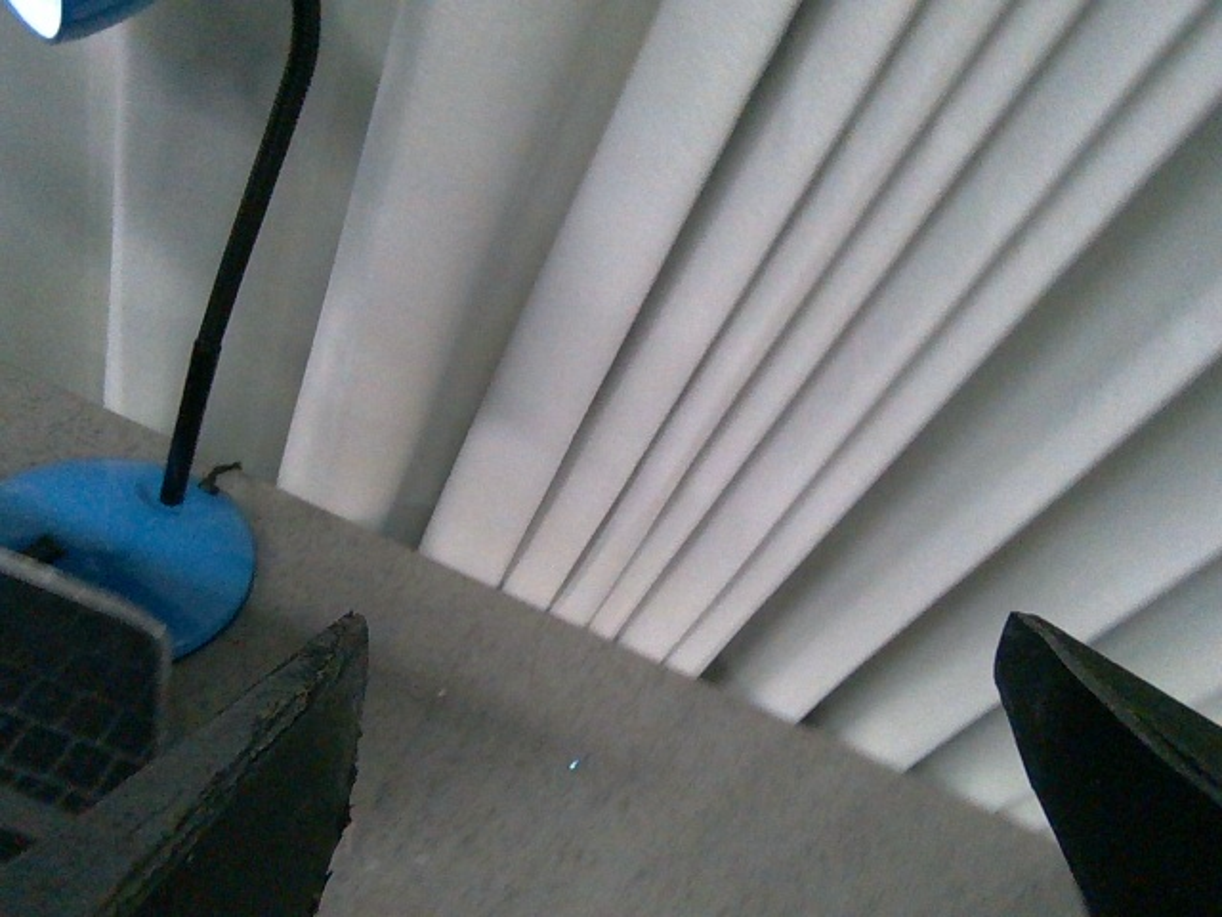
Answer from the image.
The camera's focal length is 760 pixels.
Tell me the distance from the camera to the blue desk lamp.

approximately 40.0 cm

